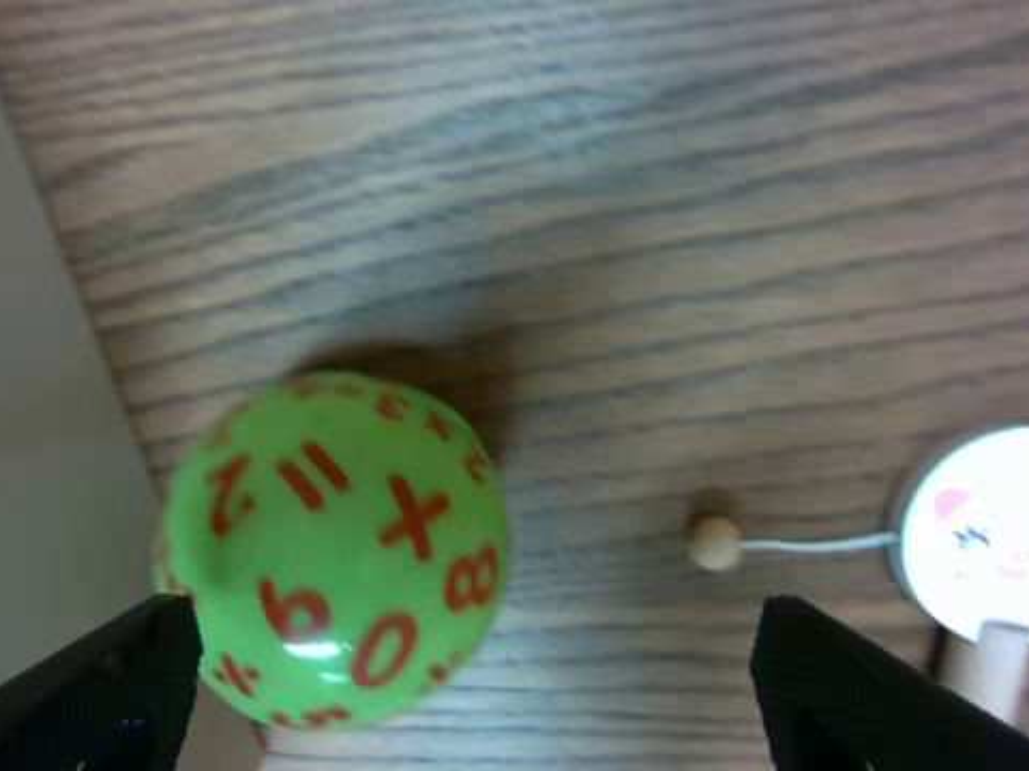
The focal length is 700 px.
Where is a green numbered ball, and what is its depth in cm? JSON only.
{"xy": [335, 536], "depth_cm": 10.7}
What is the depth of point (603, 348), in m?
0.157
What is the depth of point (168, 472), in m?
0.171
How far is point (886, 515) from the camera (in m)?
0.161
